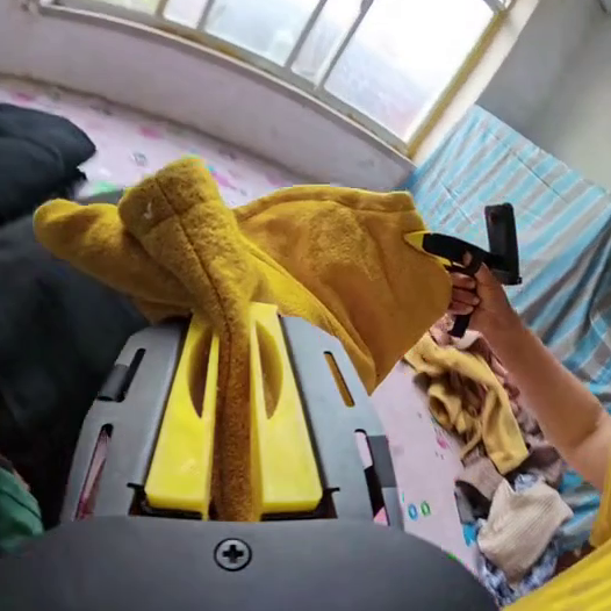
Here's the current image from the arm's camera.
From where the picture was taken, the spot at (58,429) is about 10.6 in away.
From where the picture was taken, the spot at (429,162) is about 78.0 in away.
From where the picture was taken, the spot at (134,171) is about 38.3 in away.
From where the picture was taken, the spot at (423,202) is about 76.5 in away.
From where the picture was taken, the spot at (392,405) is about 38.0 in away.
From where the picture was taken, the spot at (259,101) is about 62.3 in away.
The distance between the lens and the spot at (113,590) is 1.3 in.
